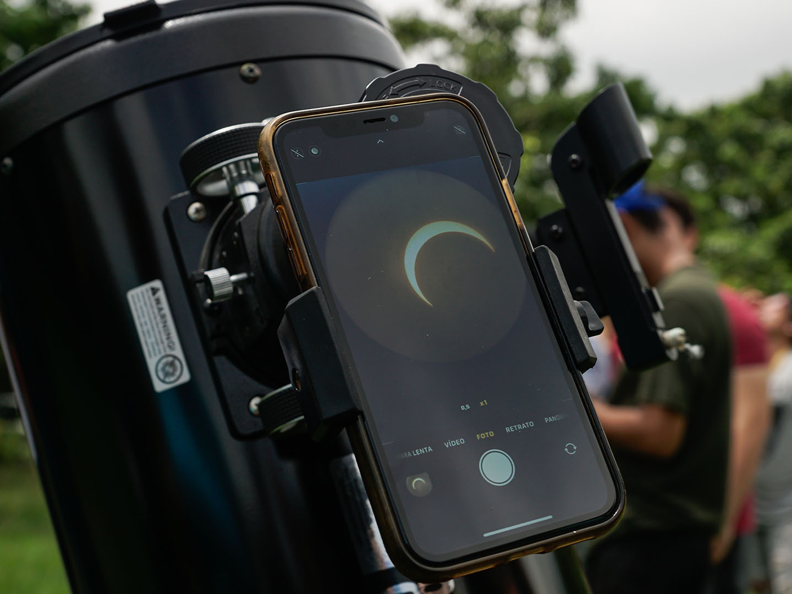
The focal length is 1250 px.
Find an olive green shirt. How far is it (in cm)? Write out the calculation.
Position in the image: (702, 408)
Endpoints: (670, 531), (699, 267)
Size in pixels = sqrt((699 - 670)^2 + (531 - 267)^2) = 266 px
True size: about 62.6 cm
Distance from the camera = focal length * true size / size in pixels = 1250 * 62.6 / 266 = 294.2 cm
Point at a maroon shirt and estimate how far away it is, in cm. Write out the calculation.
Position in the image: (745, 356)
Endpoints: (741, 295), (749, 532)
Size in pixels = sqrt((749 - 741)^2 + (532 - 295)^2) = 237 px
True size: about 64.9 cm
Distance from the camera = focal length * true size / size in pixels = 1250 * 64.9 / 237 = 342.3 cm
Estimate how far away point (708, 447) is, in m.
2.972
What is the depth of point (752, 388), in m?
3.487
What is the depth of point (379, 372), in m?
1.574
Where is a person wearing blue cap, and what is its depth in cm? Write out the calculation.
Position in the image: (670, 418)
Endpoints: (660, 590), (680, 197)
Size in pixels = sqrt((680 - 660)^2 + (590 - 197)^2) = 394 px
True size: about 92.8 cm
Distance from the camera = focal length * true size / size in pixels = 1250 * 92.8 / 394 = 294.4 cm
